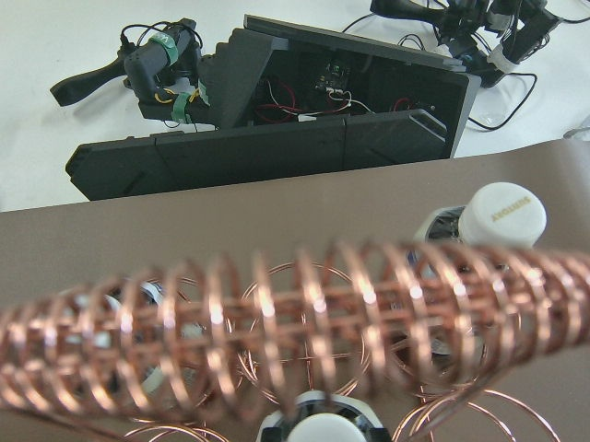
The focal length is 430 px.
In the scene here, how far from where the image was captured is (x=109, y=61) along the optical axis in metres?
0.685

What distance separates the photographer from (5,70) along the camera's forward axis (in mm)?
688

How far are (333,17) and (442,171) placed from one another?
0.402m

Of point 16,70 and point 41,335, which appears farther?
point 16,70

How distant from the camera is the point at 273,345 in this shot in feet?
0.697

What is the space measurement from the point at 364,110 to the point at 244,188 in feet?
0.595

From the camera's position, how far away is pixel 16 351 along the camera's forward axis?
0.592ft

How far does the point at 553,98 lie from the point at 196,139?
506 mm

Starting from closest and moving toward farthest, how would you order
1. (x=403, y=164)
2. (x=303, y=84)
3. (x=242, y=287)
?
1. (x=242, y=287)
2. (x=403, y=164)
3. (x=303, y=84)

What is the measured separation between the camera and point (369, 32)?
683mm

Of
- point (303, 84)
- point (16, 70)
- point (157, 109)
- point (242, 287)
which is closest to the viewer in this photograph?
point (242, 287)

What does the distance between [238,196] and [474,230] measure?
0.291m

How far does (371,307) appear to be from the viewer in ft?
0.638

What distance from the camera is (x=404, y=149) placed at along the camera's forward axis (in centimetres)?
45.5

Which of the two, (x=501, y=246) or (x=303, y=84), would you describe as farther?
(x=303, y=84)

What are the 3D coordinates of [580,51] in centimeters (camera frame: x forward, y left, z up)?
(64.1, -42.9, 26.0)

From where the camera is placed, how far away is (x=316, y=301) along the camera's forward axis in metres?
0.203

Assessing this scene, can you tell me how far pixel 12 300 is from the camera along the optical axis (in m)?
0.404

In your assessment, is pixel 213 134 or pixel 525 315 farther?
pixel 213 134

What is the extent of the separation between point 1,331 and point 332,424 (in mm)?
147

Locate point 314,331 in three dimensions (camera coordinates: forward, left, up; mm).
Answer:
(204, -9, -51)

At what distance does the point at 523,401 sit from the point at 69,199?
0.563 m

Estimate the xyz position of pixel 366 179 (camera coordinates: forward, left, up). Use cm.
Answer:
(43.8, -7.3, 4.5)
